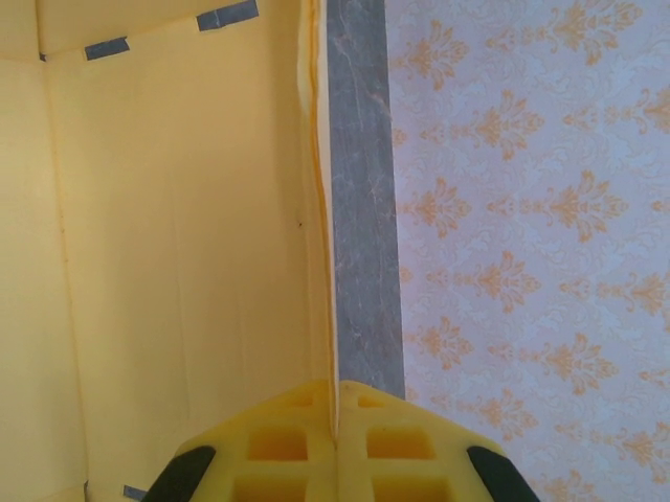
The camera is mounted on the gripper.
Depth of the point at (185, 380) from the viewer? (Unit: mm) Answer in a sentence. The point at (185, 380) is at a depth of 150 mm.
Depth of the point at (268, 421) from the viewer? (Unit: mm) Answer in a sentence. The point at (268, 421) is at a depth of 72 mm.
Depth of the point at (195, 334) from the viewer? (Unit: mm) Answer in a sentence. The point at (195, 334) is at a depth of 148 mm.
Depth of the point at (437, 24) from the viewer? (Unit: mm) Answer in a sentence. The point at (437, 24) is at a depth of 369 mm.
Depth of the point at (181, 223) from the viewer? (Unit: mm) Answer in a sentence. The point at (181, 223) is at a depth of 146 mm.
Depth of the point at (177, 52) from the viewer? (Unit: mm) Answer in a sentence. The point at (177, 52) is at a depth of 136 mm.
